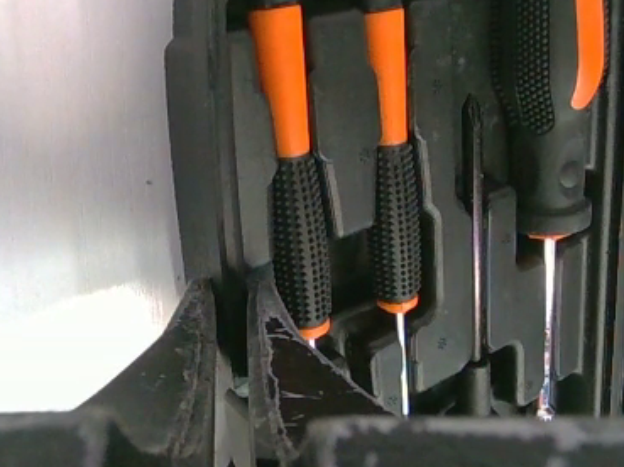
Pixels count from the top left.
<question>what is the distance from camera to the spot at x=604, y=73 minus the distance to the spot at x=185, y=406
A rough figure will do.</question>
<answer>12 cm.</answer>
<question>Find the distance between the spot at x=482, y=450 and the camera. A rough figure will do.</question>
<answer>3 cm.</answer>
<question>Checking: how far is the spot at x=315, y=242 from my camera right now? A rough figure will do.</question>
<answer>15 cm.</answer>
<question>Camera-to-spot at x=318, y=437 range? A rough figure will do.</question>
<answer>4 cm.</answer>
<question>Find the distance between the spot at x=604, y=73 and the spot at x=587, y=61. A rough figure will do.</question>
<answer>2 cm.</answer>
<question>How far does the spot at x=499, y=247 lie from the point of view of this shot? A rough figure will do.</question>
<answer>20 cm.</answer>
